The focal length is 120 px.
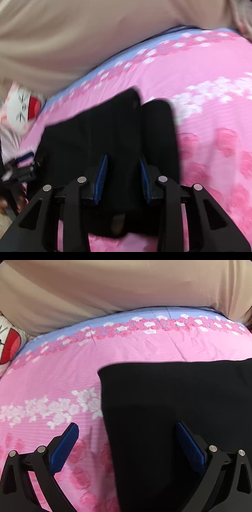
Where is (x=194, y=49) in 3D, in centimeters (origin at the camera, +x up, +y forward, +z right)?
(15.9, 18.1, 14.5)

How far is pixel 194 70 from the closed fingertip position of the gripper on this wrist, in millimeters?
164

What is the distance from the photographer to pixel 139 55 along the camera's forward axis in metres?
0.287

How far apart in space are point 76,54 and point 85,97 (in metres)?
0.225

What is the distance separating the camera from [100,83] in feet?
1.006

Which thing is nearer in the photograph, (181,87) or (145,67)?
(181,87)

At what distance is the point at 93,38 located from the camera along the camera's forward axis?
30.8 cm

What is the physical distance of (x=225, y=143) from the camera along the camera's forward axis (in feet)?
0.267

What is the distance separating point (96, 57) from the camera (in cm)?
41.1

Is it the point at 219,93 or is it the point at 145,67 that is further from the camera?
the point at 145,67

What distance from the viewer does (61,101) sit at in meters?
0.438

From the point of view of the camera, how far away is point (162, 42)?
0.885 feet

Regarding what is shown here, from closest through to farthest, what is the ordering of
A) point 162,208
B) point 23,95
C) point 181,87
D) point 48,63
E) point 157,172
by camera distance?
1. point 162,208
2. point 157,172
3. point 181,87
4. point 48,63
5. point 23,95

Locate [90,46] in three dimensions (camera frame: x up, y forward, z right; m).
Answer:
(0.284, 0.344, -0.125)

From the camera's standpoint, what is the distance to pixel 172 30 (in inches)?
11.41

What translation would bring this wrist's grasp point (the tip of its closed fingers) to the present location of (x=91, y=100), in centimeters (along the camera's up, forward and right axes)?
(9.4, 13.3, -7.8)

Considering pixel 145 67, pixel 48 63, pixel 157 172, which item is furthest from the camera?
pixel 48 63

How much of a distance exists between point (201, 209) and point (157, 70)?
21.2 centimetres

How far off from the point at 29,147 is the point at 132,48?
53.5cm

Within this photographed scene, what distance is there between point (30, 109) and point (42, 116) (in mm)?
247

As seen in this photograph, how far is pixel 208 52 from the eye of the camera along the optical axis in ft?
0.510

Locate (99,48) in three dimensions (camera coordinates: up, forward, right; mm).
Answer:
(283, 362, -96)

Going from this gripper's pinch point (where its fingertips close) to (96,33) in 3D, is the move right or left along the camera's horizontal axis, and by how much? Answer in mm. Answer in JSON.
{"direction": "left", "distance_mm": 91}

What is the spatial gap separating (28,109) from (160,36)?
0.850 m

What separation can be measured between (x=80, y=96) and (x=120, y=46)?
0.242 metres

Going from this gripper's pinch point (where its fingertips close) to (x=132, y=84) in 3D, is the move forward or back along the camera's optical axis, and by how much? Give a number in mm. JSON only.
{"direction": "forward", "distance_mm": 81}

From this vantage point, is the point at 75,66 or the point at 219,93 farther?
the point at 75,66
